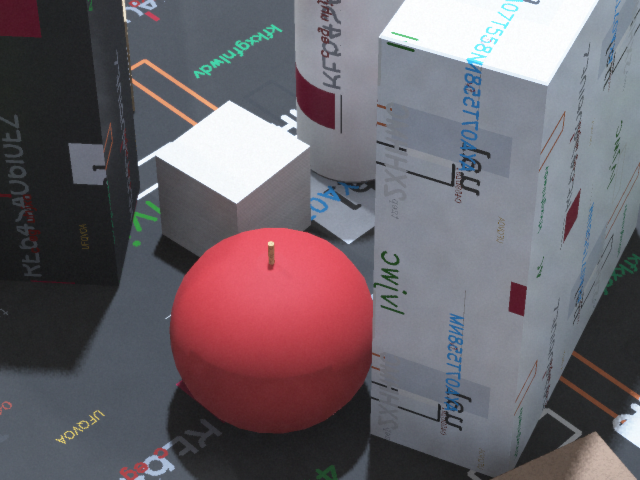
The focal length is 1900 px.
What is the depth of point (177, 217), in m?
0.850
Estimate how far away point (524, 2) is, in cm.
64.8
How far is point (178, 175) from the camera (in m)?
0.830
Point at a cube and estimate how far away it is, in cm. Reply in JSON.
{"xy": [232, 180], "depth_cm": 82.1}
